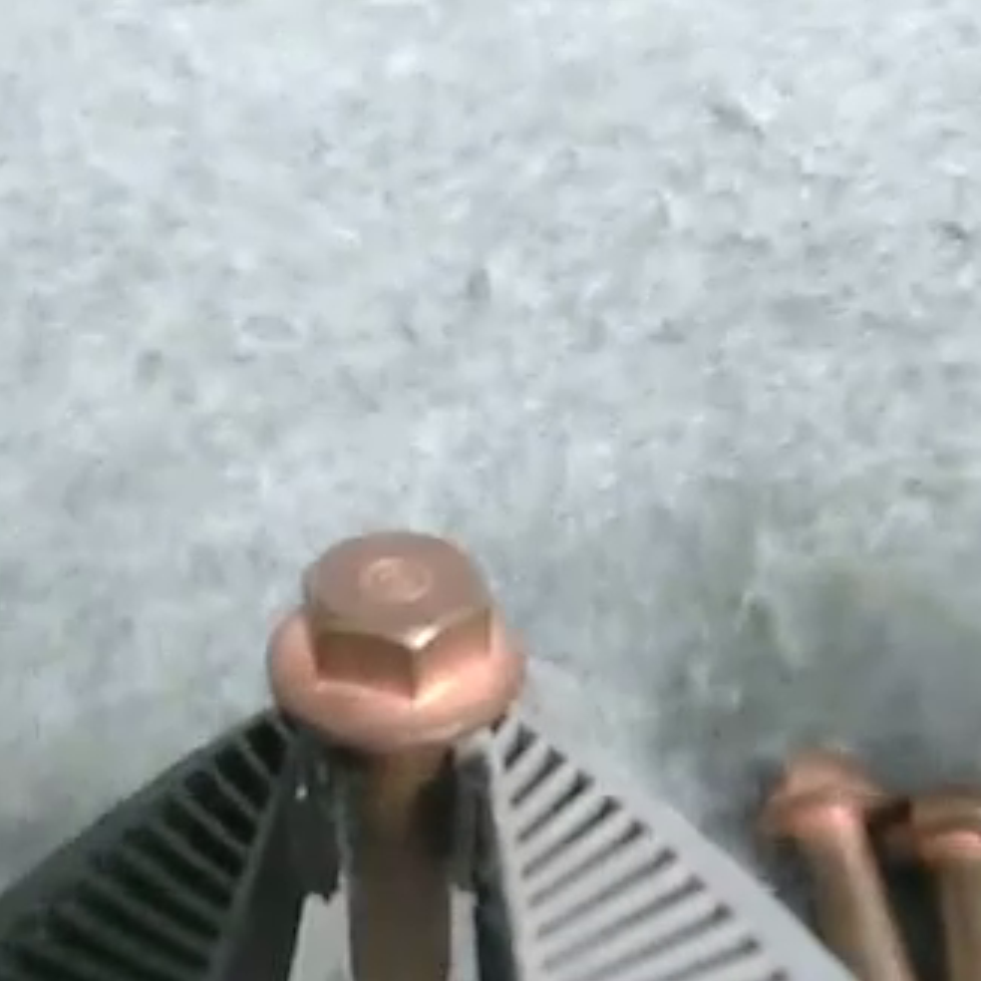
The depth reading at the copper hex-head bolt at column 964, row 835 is 177 mm.
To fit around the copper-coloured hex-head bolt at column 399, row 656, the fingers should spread 19 mm.
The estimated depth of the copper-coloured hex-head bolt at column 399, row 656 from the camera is 99 mm.
